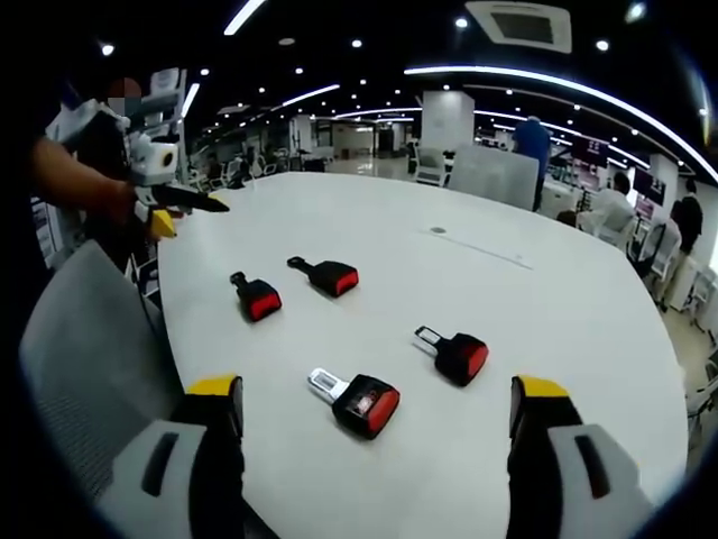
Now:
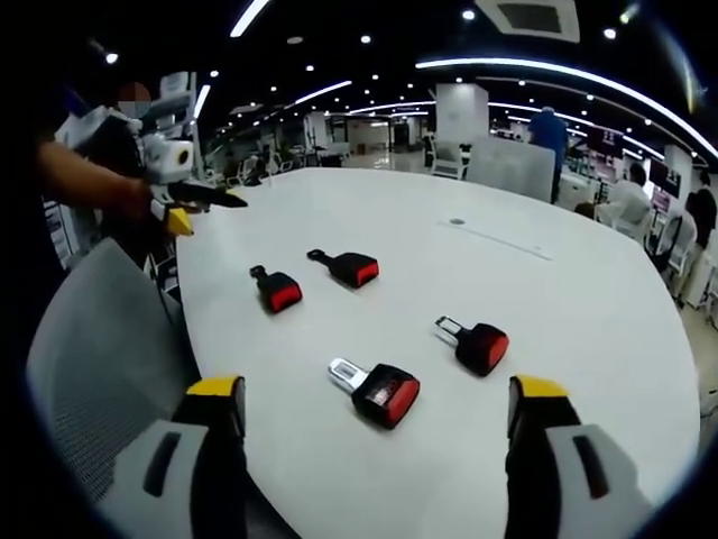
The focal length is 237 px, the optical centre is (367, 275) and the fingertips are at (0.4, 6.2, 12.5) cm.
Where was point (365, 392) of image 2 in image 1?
[345, 403]
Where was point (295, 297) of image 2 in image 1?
[275, 305]
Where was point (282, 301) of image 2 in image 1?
[261, 309]
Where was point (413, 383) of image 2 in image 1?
[393, 394]
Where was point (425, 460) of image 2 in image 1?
[407, 470]
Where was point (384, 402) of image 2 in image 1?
[364, 413]
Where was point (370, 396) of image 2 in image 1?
[350, 407]
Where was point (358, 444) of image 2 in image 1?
[339, 453]
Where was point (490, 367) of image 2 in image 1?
[470, 377]
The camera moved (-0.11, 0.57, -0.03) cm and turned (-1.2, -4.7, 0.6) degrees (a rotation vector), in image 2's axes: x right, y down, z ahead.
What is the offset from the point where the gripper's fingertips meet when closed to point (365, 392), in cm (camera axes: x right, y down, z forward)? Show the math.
In image 1: (345, 403)
Lens distortion: too large to triangulate
Depth by eye: about 18.1 cm
Right of the camera: about -0.2 cm
Down from the camera: about 9.8 cm
Offset = (right, down, depth) - fingertips = (-0.2, 9.8, 18.1) - (0.4, 6.2, 12.5) = (-0.6, 3.6, 5.6) cm
Would the fingertips close on that exact spot? no
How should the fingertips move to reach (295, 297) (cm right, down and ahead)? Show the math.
In image 1: (275, 305)
Lens distortion: small
Corrected for the turn = (275, 305) rotated by (1.2, 4.7, -0.6) degrees = (297, 300)
Shift in y = 300 - 297 = 3 px, too small to triangulate
Depth by eye: about 31.7 cm
Right of the camera: about -9.9 cm
Down from the camera: about 3.0 cm
Offset = (right, down, depth) - fingertips = (-9.9, 3.0, 31.7) - (0.4, 6.2, 12.5) = (-10.3, -3.2, 19.2) cm
Would the fingertips close on that exact spot? no
